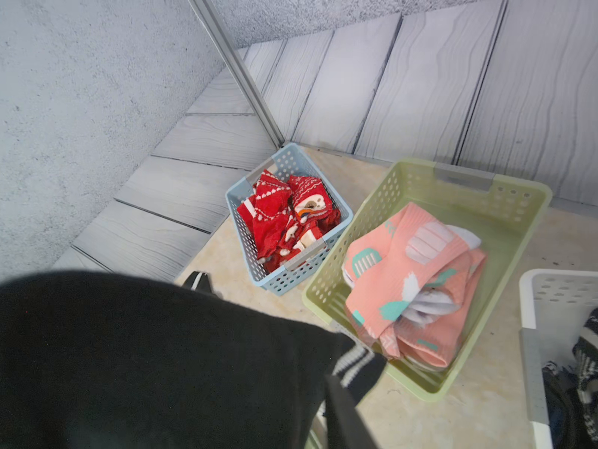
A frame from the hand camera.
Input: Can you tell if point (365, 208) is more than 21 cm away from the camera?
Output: yes
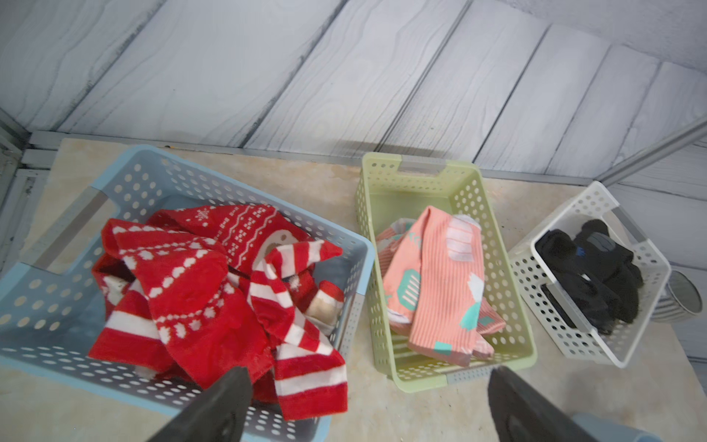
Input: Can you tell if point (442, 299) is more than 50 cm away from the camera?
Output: no
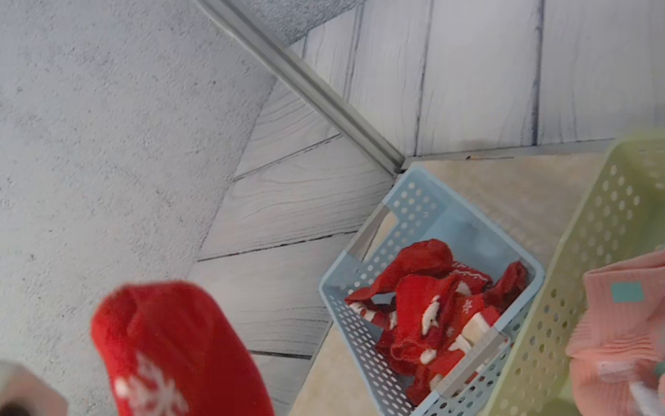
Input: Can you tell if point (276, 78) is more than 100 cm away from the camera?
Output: no
